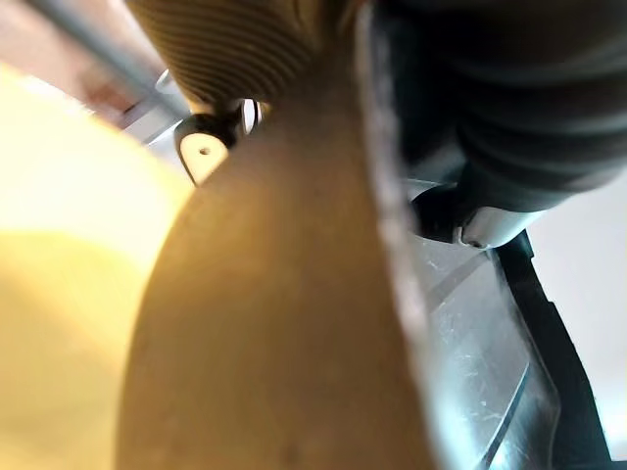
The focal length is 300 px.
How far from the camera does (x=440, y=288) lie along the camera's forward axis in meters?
0.128

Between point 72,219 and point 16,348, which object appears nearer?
point 16,348

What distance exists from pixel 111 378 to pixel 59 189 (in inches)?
5.35

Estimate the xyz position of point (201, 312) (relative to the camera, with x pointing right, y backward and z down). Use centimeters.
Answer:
(-2.6, -6.4, 1.5)

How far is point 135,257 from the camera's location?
7.47 inches

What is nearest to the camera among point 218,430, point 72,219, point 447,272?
point 218,430

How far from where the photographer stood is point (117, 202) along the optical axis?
0.203 meters

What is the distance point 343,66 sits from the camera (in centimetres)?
6.0

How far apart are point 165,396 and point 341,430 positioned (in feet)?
0.126

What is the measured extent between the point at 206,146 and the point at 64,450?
10.2 cm

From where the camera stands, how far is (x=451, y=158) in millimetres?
82

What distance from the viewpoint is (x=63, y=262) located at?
13.0 cm

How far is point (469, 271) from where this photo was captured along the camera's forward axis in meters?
0.145

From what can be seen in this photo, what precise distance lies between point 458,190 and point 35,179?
0.223 meters

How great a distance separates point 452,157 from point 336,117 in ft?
0.126

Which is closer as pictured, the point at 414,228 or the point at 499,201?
the point at 499,201

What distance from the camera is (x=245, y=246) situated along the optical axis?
6.4 cm

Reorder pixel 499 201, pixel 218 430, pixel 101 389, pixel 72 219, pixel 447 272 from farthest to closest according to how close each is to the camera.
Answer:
1. pixel 72 219
2. pixel 447 272
3. pixel 101 389
4. pixel 499 201
5. pixel 218 430

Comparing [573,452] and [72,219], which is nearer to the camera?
[573,452]

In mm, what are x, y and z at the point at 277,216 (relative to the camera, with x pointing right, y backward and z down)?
(-9, -63, -6)

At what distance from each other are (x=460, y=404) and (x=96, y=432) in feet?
0.420

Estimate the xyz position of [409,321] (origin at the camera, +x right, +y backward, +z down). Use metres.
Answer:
(0.015, -0.051, 0.013)

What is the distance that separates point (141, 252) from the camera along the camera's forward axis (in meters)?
0.194
